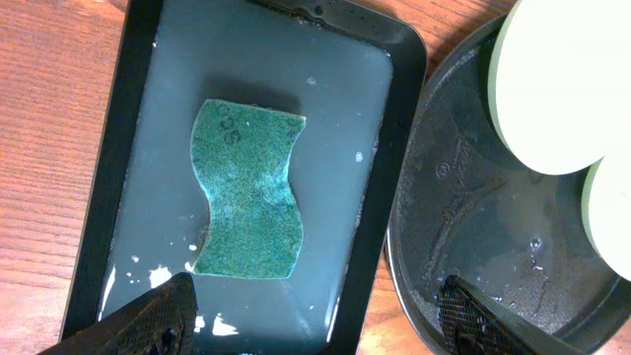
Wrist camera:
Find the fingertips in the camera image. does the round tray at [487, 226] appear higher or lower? higher
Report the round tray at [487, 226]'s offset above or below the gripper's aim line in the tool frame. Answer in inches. down 4.0 in
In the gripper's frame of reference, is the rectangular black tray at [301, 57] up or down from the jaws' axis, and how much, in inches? up 1.9 in
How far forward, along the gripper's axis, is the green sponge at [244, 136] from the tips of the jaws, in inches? 5.0 in
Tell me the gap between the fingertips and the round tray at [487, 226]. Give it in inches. 10.3 in
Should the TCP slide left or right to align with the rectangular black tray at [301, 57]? left
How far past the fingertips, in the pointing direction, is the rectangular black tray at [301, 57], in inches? 7.2 in
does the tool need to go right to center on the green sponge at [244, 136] no
